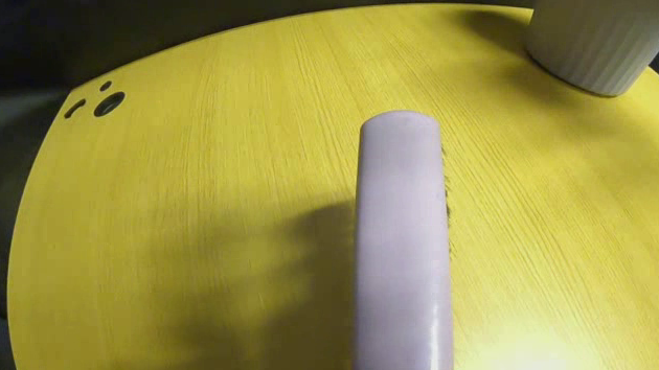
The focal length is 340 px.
> What distance separates the yellow desktop at (199, 185) from the camera? Answer in a sentence.
The distance between the lens and the yellow desktop at (199, 185) is 26.8 centimeters.
> is point (388, 141) nearer to camera compared to the small pale lilac broom at (403, 260)
Nope.
> Checking: how far is point (469, 207) from my camera right now? Answer in a sentence.
The scene depth at point (469, 207) is 22.3 centimeters.
> Looking at this photo, would you say point (502, 298) is nearer to the camera than the white ribbed garbage bin at (609, 14)?
Yep.
> Which is closer to where the photo was taken from, point (537, 19) or point (204, 234)? Answer in a sentence.
From the camera's viewpoint, the closer of point (537, 19) and point (204, 234) is point (204, 234).
